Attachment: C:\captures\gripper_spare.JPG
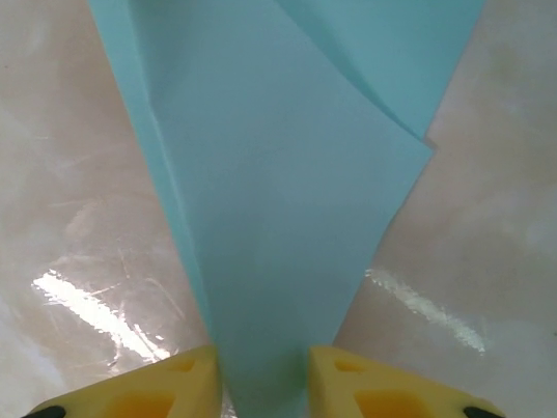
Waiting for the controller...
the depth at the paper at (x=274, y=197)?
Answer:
~4 inches
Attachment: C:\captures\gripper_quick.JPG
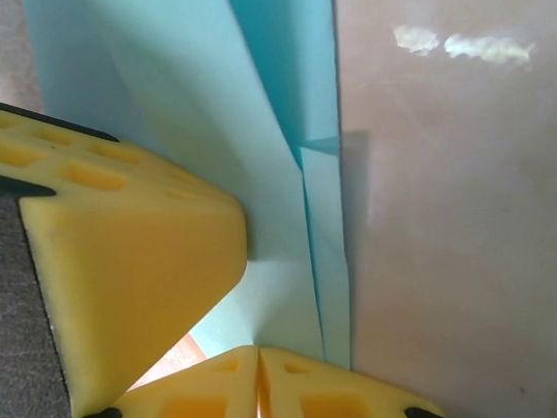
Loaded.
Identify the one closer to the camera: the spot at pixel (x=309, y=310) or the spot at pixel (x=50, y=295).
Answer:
the spot at pixel (x=50, y=295)
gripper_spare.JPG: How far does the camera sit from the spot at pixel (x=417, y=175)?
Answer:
~4 inches
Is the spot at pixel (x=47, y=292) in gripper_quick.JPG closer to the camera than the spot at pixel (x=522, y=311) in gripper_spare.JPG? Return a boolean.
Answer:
true
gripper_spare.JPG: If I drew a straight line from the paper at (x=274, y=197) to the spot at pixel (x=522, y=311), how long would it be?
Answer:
~3 inches
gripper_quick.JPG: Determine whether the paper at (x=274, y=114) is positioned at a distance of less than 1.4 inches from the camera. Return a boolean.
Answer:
false
